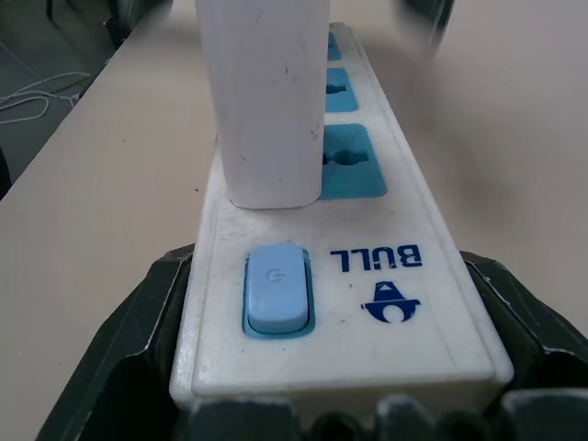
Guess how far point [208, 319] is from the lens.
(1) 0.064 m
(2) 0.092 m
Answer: (1) 0.064 m
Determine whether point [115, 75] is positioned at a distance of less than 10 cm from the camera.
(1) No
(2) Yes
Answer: (1) No
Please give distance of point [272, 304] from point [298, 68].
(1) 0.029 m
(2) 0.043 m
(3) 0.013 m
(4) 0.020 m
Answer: (2) 0.043 m
